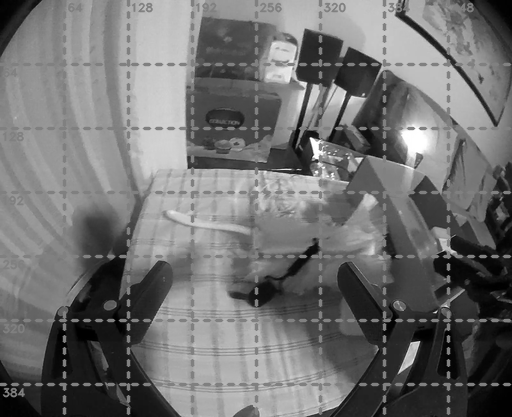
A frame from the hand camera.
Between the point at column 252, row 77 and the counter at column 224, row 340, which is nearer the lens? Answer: counter at column 224, row 340
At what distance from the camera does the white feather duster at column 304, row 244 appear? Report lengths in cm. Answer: 23.1
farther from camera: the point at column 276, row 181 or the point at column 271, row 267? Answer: point at column 276, row 181
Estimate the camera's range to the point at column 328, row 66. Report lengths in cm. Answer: 56.3
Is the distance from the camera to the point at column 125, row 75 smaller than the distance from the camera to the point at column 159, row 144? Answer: Yes.
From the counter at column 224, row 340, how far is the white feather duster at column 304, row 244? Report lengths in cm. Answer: 14.8
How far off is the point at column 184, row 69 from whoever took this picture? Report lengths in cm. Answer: 34.5
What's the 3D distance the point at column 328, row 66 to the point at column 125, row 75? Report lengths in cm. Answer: 68.4
